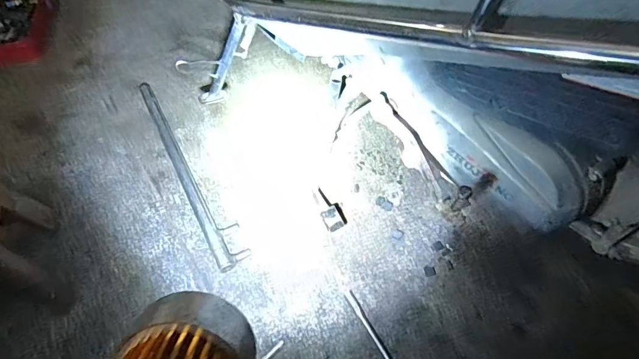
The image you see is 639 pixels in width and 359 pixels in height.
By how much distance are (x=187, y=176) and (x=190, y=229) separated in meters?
0.110

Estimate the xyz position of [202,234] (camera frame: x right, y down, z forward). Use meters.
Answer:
(-0.204, 0.096, 0.727)

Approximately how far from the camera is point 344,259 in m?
0.700

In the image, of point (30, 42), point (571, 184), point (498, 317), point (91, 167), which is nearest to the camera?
point (571, 184)

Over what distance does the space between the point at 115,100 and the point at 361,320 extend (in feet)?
2.374

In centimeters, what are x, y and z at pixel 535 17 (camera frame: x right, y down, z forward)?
(14.8, -11.0, 28.4)

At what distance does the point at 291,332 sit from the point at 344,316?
0.085 m

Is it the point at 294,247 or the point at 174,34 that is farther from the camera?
the point at 174,34

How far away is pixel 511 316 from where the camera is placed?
2.133 feet

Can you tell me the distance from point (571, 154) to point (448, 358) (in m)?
0.355

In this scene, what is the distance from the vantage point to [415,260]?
27.61 inches

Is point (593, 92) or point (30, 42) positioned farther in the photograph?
point (30, 42)

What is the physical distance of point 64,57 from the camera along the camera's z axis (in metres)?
1.041

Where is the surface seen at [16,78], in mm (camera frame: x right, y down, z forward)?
(-707, -236, 971)

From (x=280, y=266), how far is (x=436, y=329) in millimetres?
262

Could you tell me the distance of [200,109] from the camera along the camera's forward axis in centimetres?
91.9

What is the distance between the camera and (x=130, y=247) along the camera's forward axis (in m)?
0.713

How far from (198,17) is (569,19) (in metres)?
1.031

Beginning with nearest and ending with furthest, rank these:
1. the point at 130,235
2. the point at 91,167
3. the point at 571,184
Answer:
the point at 571,184, the point at 130,235, the point at 91,167

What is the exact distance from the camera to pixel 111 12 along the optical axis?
1.136m

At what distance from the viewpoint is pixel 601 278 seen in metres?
0.661

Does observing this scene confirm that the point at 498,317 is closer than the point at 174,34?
Yes

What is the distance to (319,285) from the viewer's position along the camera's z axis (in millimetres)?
672
